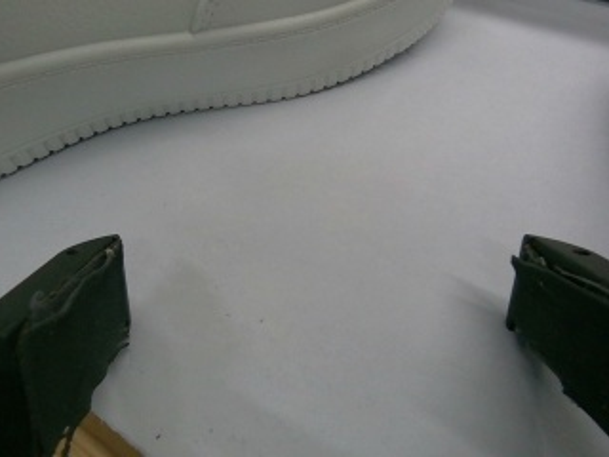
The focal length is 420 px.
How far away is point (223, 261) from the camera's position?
0.110m

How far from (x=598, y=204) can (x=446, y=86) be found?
0.066 metres

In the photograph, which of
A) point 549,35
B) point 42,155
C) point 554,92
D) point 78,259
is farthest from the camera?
point 549,35

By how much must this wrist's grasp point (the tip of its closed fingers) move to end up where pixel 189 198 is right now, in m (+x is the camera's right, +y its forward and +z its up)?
(-0.037, 0.009, 0.015)

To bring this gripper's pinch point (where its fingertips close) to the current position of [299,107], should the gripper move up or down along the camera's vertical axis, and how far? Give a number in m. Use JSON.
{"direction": "up", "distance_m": 0.050}

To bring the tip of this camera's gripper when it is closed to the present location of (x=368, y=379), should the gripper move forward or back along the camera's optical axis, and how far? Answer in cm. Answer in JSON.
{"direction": "back", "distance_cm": 2.0}

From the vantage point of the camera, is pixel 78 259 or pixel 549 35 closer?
pixel 78 259

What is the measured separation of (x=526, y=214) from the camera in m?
0.124

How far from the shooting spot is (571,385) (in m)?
0.073

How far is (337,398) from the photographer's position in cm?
9.0

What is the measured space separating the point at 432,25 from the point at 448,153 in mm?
67

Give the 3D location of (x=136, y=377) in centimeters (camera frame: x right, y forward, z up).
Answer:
(-3.7, 8.9, -3.3)

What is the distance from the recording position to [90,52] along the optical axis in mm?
110

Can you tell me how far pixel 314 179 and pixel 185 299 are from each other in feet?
0.176

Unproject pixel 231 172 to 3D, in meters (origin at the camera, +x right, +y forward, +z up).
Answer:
(-0.023, 0.129, 0.018)

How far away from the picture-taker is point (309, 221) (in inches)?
4.68

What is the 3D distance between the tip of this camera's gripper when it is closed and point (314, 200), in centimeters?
1.8

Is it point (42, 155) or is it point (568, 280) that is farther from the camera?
point (42, 155)

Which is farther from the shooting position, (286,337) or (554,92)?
(554,92)

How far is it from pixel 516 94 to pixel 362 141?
0.066 m

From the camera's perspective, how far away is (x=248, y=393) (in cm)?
9.0

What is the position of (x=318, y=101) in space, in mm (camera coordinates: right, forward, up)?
(5, 152, 46)

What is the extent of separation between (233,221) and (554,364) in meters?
0.082

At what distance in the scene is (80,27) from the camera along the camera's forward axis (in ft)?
0.343

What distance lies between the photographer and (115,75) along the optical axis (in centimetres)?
11.9

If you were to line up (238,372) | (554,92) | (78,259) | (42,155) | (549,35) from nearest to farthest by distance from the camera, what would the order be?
1. (78,259)
2. (238,372)
3. (42,155)
4. (554,92)
5. (549,35)

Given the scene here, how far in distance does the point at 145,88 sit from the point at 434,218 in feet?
0.317
